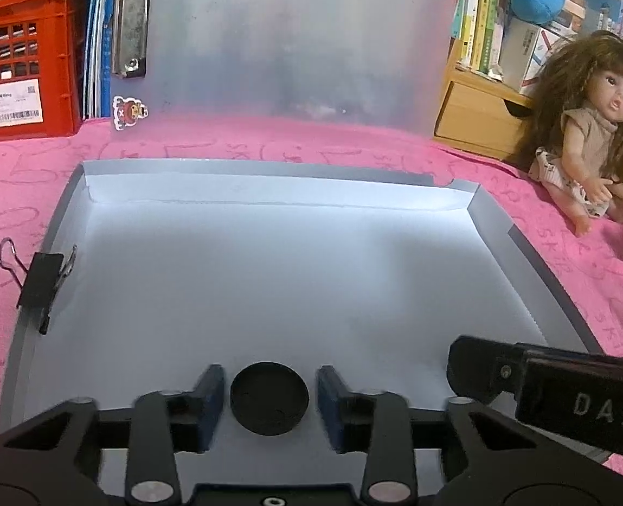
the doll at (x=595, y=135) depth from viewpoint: 0.387 m
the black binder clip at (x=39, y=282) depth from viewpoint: 0.147 m
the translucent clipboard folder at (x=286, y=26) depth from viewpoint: 0.328 m
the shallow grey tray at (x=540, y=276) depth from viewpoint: 0.250 m
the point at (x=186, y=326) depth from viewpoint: 0.186 m
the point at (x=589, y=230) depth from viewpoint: 0.392 m
